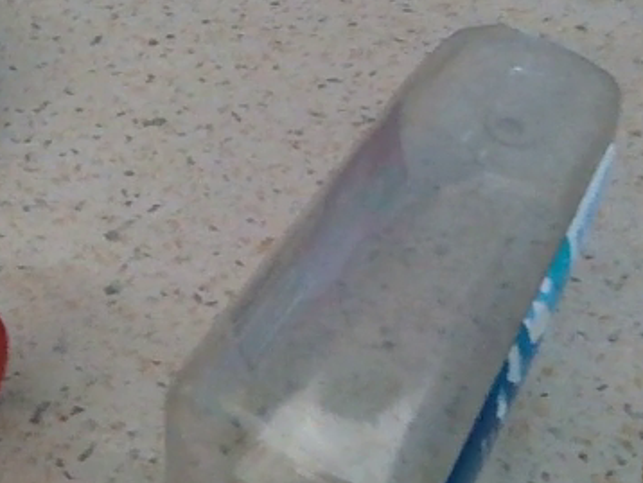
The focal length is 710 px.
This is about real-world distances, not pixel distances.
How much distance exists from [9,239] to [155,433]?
0.072 metres

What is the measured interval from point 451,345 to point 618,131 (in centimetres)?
13.5

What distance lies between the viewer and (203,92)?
230mm

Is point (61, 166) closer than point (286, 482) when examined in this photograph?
No

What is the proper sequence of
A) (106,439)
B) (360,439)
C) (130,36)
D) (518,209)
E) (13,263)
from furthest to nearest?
1. (130,36)
2. (13,263)
3. (106,439)
4. (518,209)
5. (360,439)

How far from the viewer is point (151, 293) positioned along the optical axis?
0.189 meters

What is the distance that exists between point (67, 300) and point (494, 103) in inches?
4.74

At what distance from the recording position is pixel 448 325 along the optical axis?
0.428ft

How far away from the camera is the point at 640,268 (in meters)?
0.200

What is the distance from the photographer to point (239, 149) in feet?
0.714

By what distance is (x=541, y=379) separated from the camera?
0.180m

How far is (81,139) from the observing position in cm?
21.7

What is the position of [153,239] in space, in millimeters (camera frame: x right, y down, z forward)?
(-48, -1, 198)

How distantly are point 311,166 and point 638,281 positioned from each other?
0.323 ft

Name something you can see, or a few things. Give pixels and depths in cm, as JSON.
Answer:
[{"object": "blue label", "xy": [498, 403], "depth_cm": 12.7}]

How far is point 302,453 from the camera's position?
0.123 metres

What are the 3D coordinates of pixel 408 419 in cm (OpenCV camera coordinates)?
(1.5, 3.0, 12.2)

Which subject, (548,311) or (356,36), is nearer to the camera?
(548,311)
